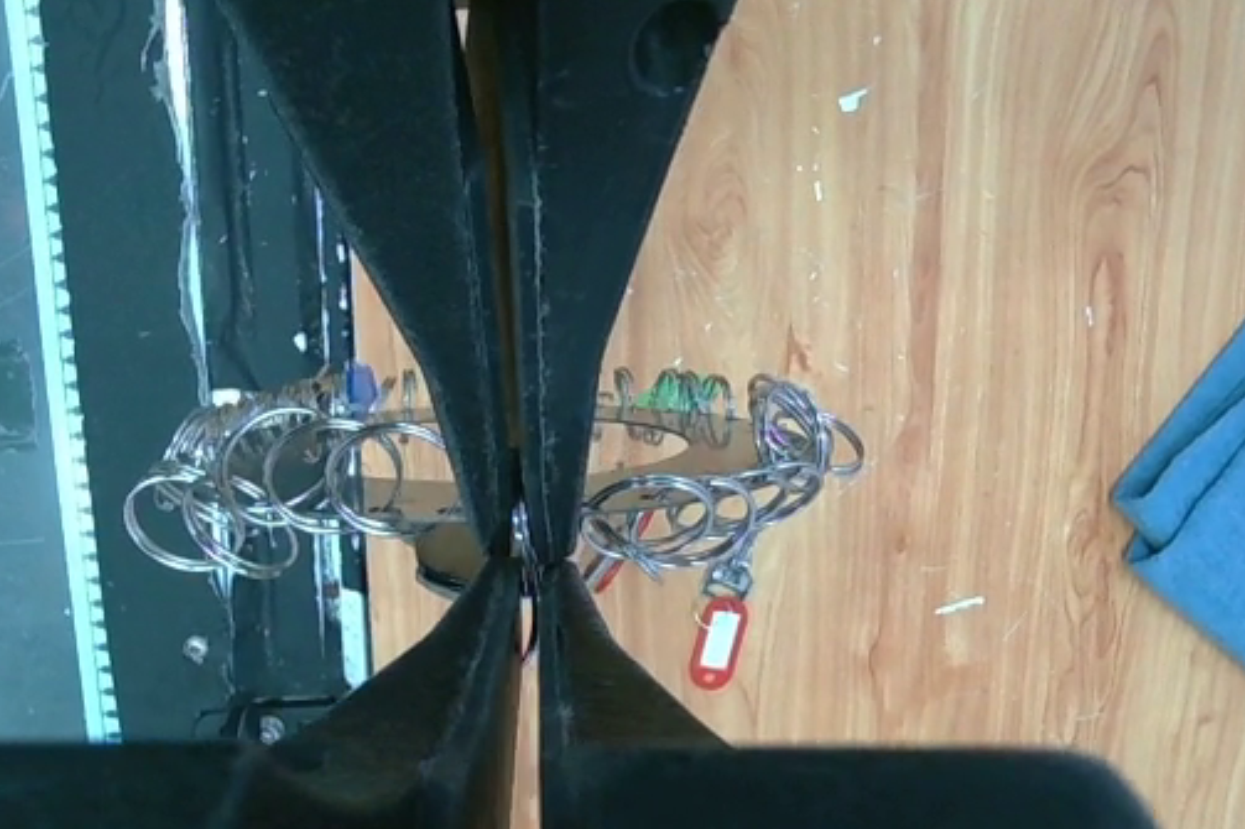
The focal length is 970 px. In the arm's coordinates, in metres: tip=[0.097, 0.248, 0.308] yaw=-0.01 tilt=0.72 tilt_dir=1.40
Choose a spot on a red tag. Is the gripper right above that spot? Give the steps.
Red tag: pixel (723, 617)
Spot straight below the gripper: (465, 397)
Gap right in the image ≈ 0.123 m
Gap up in the image ≈ -0.109 m
Image right, in the arm's axes = (cos(yaw), sin(yaw)) = (cos(-0.01), sin(-0.01)) = (1.000, -0.010)
Image up, in the arm's axes = (-sin(yaw), cos(yaw)) = (0.010, 1.000)
Move = gap right × image right + gap up × image up = 0.123 × (1.000, -0.010) + (-0.109) × (0.010, 1.000) = (0.122, -0.110) m
Goal = tip + move = (0.097, 0.248) + (0.122, -0.110) = (0.219, 0.138) m
Length of the move = √(0.122² + (-0.110)²) = 0.164 m
Lined up (within 0.02 m)? 0.164 ≥ 0.02, so no
